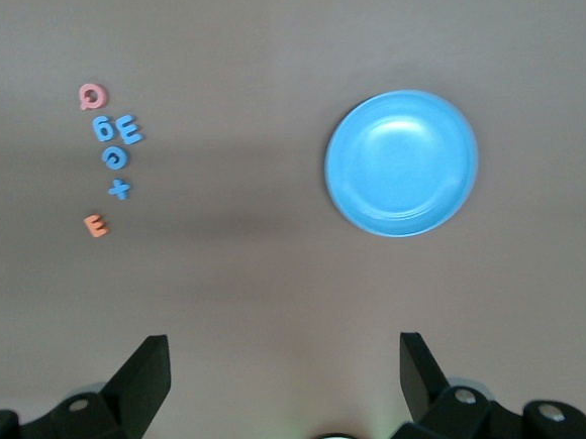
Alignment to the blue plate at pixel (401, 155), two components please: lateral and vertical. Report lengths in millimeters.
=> Before approaching the blue plate at pixel (401, 155), the arm must first move 139 millimetres to the right and 74 millimetres up.
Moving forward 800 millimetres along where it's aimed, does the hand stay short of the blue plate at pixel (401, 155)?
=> no
